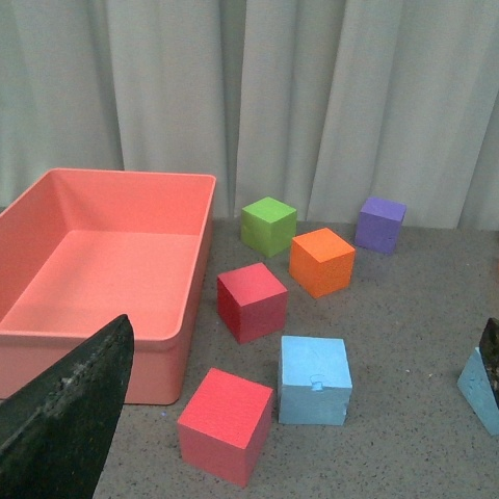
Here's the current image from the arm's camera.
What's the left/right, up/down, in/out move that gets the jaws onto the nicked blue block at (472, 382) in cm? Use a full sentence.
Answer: Seen from the gripper's frame, the fingertips reach the nicked blue block at (472, 382) by moving 19.8 cm right, 25.0 cm down and 21.5 cm forward.
